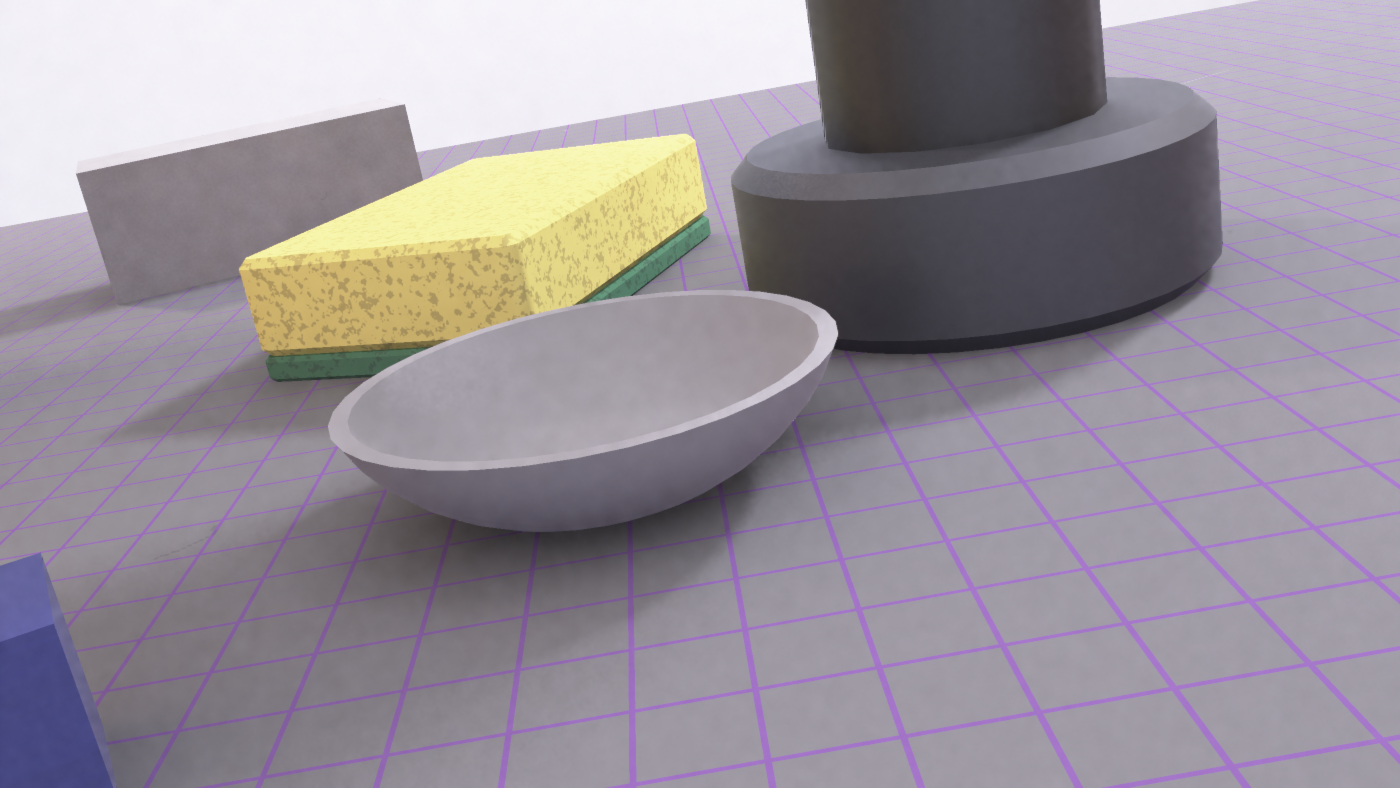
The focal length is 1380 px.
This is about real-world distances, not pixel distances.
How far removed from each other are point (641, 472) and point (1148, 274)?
0.116 meters

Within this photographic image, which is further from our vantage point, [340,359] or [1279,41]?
[1279,41]

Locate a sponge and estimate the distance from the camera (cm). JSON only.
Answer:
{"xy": [474, 254], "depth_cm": 28.6}

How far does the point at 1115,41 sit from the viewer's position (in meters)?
0.627

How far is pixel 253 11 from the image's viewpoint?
3009 millimetres

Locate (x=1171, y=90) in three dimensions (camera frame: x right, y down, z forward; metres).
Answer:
(0.095, -0.061, 0.277)

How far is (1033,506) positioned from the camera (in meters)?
0.189

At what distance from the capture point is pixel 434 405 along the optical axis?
23.7 cm

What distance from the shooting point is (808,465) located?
0.710 ft

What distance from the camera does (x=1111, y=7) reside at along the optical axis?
3.227 m

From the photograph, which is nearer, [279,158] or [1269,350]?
[1269,350]

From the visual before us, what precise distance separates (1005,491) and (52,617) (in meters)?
0.123

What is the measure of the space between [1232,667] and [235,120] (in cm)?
319.2

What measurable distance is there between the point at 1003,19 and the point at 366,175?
0.877 ft

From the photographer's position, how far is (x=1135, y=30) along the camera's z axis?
652 millimetres

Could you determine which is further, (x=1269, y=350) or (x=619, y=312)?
(x=619, y=312)

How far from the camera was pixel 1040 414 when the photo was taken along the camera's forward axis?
220 millimetres

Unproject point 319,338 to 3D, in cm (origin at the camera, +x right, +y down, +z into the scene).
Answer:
(-8.5, -1.2, 30.8)
